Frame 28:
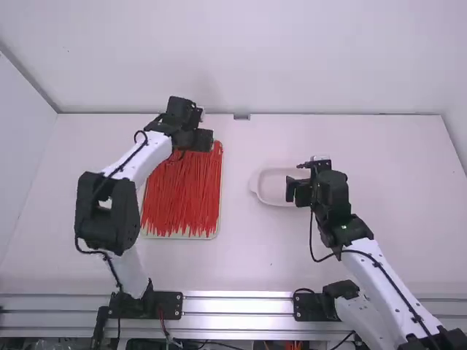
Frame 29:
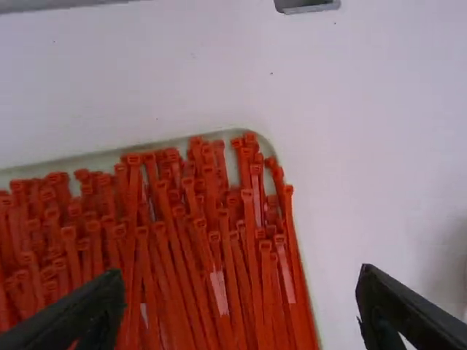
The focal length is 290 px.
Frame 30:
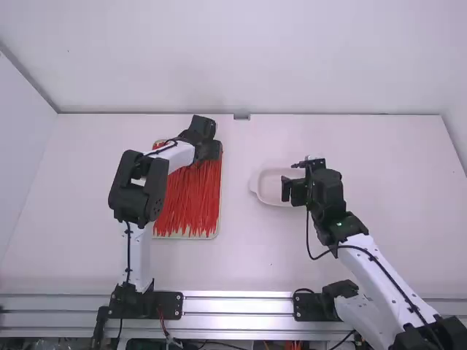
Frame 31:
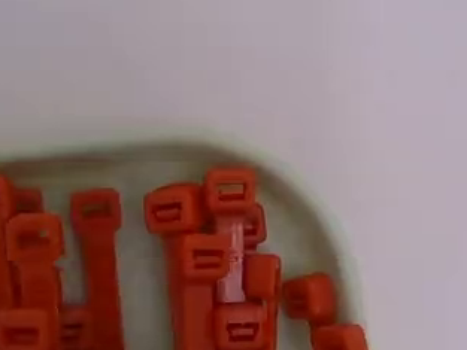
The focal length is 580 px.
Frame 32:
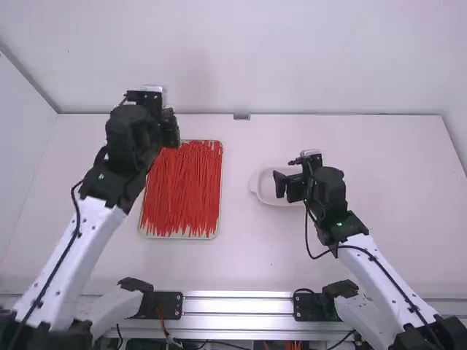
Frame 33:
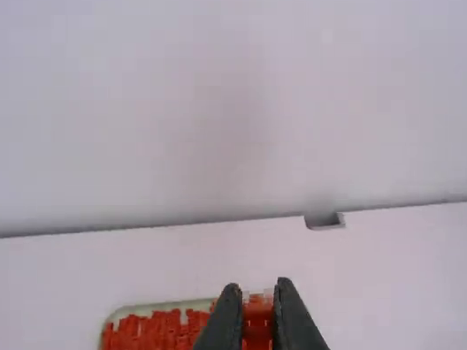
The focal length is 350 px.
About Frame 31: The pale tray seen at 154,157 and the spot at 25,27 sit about 4 cm from each other.
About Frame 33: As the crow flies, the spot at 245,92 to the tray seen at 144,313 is 31 cm.
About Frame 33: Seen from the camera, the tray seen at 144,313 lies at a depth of 46 cm.
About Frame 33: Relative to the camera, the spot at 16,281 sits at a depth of 50 cm.
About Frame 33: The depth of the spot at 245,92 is 43 cm.
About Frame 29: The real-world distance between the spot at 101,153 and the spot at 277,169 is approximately 14 cm.
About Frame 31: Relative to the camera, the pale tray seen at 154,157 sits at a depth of 11 cm.
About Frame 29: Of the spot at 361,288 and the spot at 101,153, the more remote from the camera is the spot at 101,153.
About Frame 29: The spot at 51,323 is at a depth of 6 cm.
